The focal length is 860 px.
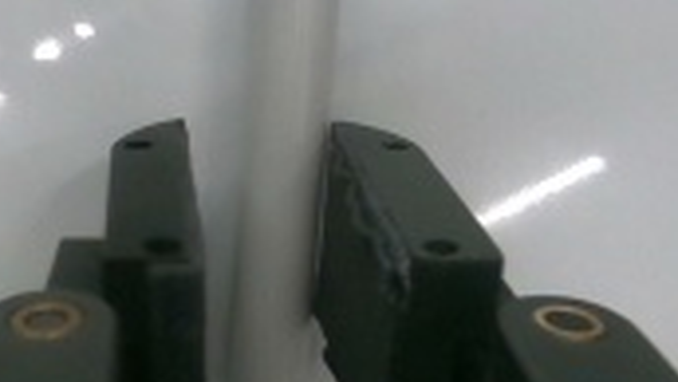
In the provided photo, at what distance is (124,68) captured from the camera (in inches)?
4.14

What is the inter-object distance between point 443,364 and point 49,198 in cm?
5.3

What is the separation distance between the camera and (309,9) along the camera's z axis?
0.094 metres

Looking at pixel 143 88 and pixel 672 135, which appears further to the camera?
pixel 672 135

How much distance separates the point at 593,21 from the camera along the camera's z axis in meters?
0.123

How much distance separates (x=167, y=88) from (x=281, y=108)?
19mm

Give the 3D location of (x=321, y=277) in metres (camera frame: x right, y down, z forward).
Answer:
(-0.002, 0.010, 0.098)

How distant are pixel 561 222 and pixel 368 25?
38mm

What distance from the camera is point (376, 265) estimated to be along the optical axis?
0.267 feet

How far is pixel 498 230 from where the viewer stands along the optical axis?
0.120m

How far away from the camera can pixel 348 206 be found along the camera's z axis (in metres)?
0.090

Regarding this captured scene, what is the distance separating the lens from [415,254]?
7.5 cm

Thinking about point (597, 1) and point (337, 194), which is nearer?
point (337, 194)

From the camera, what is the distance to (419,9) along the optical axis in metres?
0.116

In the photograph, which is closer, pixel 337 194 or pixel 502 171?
pixel 337 194

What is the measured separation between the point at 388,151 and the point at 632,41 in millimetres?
49

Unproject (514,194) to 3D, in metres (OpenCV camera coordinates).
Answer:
(0.023, 0.001, 0.120)

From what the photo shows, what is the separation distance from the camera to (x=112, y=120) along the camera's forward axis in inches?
4.12

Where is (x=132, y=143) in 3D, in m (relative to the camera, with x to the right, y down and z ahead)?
(-0.024, -0.006, 0.098)
